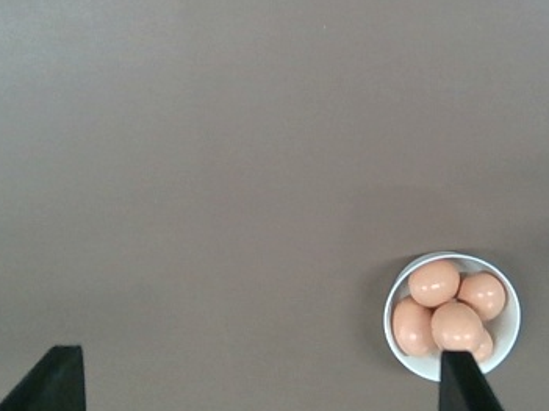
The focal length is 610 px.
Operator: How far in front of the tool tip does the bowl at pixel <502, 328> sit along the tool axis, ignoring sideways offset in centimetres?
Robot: 35.7 cm
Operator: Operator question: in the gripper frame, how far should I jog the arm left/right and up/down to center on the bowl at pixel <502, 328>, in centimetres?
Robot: right 18.9 cm and down 14.9 cm
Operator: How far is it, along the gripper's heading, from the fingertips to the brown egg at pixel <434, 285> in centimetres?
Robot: 34.6 cm
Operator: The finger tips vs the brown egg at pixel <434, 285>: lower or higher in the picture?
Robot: lower
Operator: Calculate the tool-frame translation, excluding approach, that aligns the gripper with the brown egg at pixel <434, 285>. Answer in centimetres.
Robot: right 12.3 cm and down 10.4 cm
